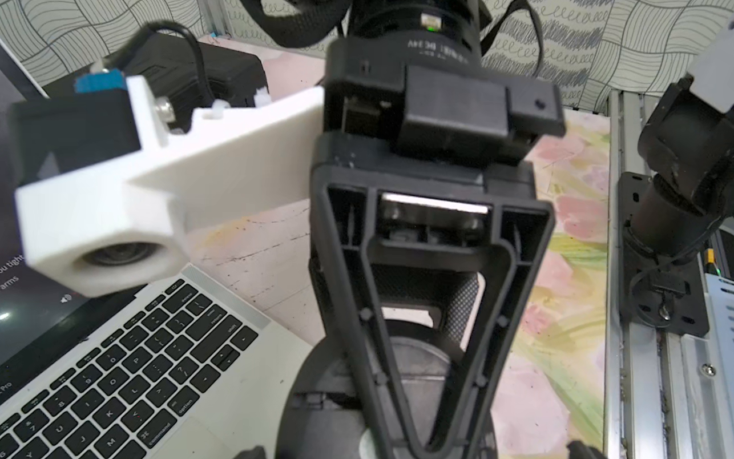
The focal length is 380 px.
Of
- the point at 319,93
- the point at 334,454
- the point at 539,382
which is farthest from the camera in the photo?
the point at 539,382

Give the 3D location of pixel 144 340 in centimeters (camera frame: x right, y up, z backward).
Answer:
(-17.5, -8.5, -33.2)

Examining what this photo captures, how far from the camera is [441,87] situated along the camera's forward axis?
0.304ft

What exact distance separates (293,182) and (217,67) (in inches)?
18.04

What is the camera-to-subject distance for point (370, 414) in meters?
0.086

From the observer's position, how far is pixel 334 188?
9.0cm

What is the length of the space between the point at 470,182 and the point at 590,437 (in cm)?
26.0

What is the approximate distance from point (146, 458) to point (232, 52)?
46.2cm

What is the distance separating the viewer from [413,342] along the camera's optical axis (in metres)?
0.102

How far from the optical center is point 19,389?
31.6 cm

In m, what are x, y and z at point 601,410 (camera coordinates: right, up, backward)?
(0.179, -0.129, -0.265)

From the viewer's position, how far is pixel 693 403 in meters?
0.257

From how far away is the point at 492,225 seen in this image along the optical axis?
0.303 ft

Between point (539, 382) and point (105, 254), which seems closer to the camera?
point (105, 254)

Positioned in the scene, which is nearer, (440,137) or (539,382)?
(440,137)

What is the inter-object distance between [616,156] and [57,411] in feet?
1.967

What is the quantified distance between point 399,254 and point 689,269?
37.7cm

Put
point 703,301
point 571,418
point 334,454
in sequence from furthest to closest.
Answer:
point 703,301 → point 571,418 → point 334,454

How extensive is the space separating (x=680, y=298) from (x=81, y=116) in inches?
16.24

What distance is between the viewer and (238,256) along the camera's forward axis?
39.7cm

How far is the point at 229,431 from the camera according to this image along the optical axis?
27.6 centimetres

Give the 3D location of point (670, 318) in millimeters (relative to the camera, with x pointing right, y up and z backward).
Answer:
(263, -72, -296)
